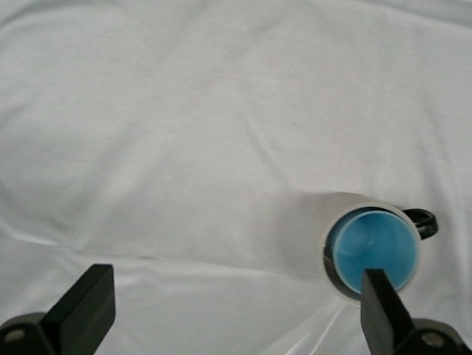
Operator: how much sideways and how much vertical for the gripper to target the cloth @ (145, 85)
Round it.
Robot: 12 cm left and 8 cm up in the gripper's frame.
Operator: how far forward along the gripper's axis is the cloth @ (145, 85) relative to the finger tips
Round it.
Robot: Roughly 29 cm.
